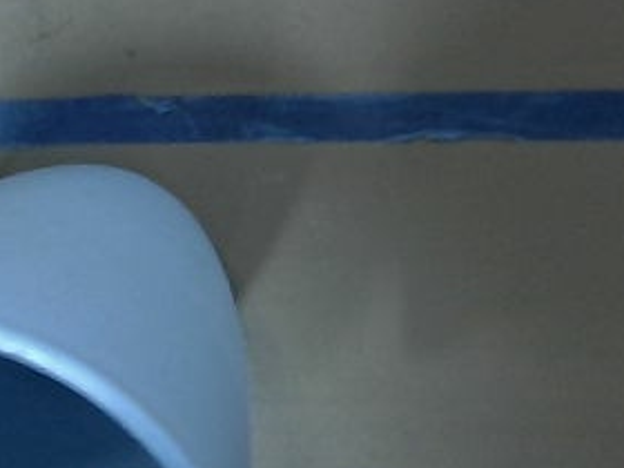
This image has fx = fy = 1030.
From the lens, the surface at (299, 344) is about 0.226 meters away.
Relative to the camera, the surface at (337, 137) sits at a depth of 0.211 meters.
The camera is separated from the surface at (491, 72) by 0.207 meters.
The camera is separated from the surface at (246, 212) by 0.217 meters.
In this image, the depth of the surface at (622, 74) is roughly 0.208 meters.
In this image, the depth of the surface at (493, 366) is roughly 0.228 meters.
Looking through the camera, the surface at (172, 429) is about 0.117 meters away.
